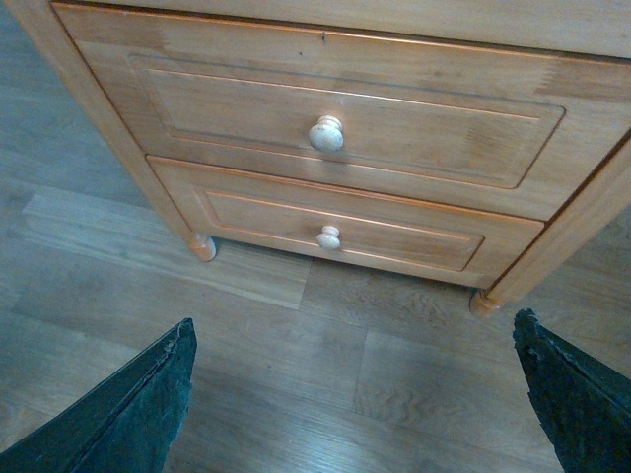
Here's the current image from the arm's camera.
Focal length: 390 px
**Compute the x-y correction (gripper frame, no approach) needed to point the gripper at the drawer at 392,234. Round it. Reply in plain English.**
It's 3 inches to the right and 5 inches down in the gripper's frame.

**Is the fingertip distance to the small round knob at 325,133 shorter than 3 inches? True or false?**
False.

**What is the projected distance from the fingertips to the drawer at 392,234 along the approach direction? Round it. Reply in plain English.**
Roughly 11 inches.

